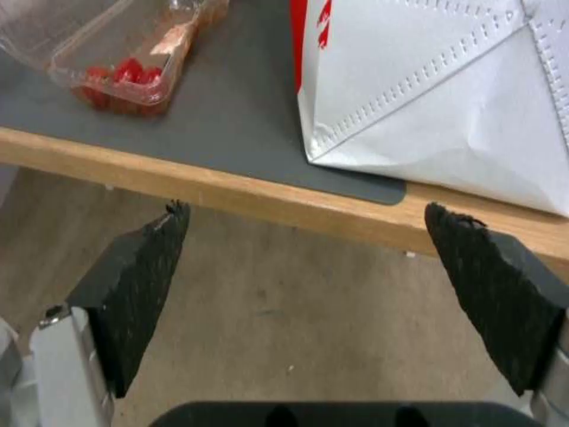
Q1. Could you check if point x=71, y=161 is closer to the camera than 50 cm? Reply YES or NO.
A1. YES

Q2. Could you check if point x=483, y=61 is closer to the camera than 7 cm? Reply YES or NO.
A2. NO

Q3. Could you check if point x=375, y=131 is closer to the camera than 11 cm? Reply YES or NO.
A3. NO

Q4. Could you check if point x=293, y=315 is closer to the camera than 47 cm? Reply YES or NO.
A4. NO

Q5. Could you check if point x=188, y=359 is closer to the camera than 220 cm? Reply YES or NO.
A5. YES

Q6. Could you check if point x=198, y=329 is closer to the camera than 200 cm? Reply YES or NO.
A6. YES

